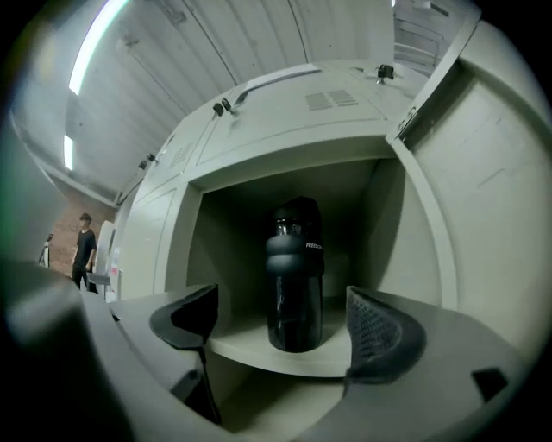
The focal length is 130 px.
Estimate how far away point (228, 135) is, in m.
0.177
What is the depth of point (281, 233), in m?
0.174
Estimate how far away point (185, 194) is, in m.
0.157
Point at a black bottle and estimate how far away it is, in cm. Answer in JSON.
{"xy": [295, 277], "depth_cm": 15.2}
